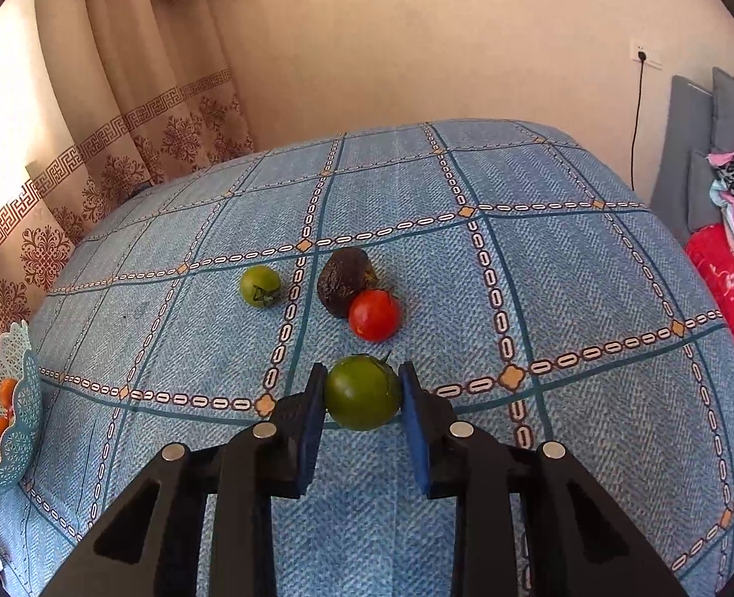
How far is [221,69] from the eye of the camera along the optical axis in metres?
0.747

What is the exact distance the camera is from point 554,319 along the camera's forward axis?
0.483 ft

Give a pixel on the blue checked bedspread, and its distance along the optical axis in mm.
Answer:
(566,288), 157 mm

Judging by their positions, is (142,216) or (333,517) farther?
(142,216)

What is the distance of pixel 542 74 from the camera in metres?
0.703

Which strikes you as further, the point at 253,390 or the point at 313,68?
the point at 313,68

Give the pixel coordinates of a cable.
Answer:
[636, 113]

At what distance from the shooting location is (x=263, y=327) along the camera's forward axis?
7.53 inches

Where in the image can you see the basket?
[11,413]

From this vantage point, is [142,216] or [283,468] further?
[142,216]

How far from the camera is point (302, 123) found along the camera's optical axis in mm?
953

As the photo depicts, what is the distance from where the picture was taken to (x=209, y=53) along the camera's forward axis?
0.687 m

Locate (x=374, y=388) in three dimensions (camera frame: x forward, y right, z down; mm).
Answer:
(105, 2, 31)

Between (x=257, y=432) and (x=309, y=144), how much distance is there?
0.438 metres

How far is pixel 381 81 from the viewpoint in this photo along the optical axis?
32.52 inches

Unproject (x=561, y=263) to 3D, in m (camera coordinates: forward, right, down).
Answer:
(0.171, 0.126, -0.022)

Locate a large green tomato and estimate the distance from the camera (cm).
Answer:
[363,393], 10.4 cm

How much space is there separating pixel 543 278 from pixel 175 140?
0.860 meters

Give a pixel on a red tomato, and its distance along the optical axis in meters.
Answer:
(375, 314), 0.157 meters

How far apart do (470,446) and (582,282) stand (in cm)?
14.7

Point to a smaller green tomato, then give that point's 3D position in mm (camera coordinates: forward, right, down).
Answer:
(261, 286), at (187, -66, -8)

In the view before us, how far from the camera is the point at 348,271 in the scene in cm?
16.4

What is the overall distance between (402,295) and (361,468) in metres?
0.101
